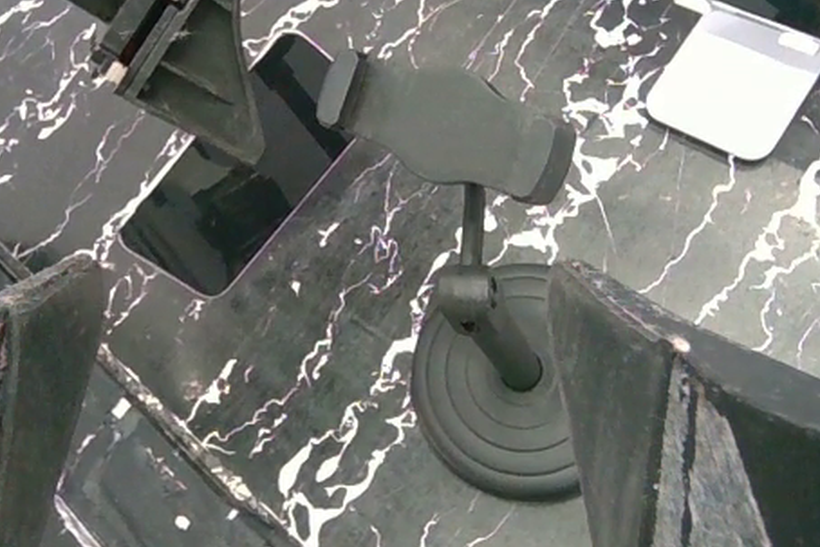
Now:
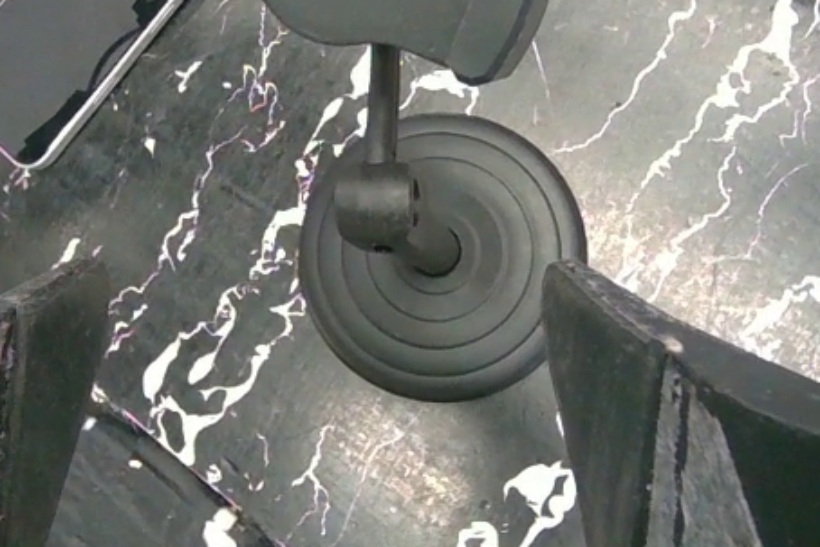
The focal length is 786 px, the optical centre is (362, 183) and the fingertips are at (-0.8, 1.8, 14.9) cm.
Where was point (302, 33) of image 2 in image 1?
[421, 179]
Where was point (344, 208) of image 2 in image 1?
[444, 298]
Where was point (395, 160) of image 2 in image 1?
[481, 263]
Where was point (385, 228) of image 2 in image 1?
[472, 308]
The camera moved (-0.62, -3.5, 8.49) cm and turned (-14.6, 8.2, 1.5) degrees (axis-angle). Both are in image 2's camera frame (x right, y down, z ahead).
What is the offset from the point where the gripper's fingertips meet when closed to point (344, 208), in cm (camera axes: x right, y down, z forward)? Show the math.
Same point in image 1: (444, 298)
Lens distortion: small
Corrected for the turn = (444, 298) rotated by (14.6, -8.2, -1.5) degrees = (331, 95)
Disparity in y = 95 - 208 = -113 px
Pixels from centre = 95 - 183 = -88 px
Depth = (focal length * move down - pixels from centre * move ahead) / disparity = (786 * (-3.5) - (-88) * 8.49) / (-113) = (-2751 - (-747.12)) / (-113) = -2003.88 / (-113) = 17.7 cm
Right of the camera = (x - centre x) * depth / focal length = (344 - 362) * 17.7 / 786 = -0.4 cm
Down from the camera = (y - centre y) * depth / focal length = (208 - 183) * 17.7 / 786 = 0.6 cm
Offset = (right, down, depth) - fingertips = (-0.4, 0.6, 17.7) - (-0.8, 1.8, 14.9) = (0.4, -1.2, 2.8) cm
Between the fingers? no
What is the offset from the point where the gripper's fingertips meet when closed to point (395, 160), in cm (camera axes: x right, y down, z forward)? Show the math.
Same point in image 1: (481, 263)
Lens distortion: small
Corrected for the turn = (481, 263) rotated by (14.6, -8.2, -1.5) degrees = (367, 60)
Disparity in y = 60 - 160 = -100 px
Pixels from centre = 60 - 183 = -123 px
Depth = (focal length * move down - pixels from centre * move ahead) / disparity = (786 * (-3.5) - (-123) * 8.49) / (-100) = (-2751 - (-1044.27)) / (-100) = -1706.73 / (-100) = 17.1 cm
Right of the camera = (x - centre x) * depth / focal length = (395 - 362) * 17.1 / 786 = 0.7 cm
Down from the camera = (y - centre y) * depth / focal length = (160 - 183) * 17.1 / 786 = -0.5 cm
Offset = (right, down, depth) - fingertips = (0.7, -0.5, 17.1) - (-0.8, 1.8, 14.9) = (1.5, -2.3, 2.2) cm
Between the fingers? no
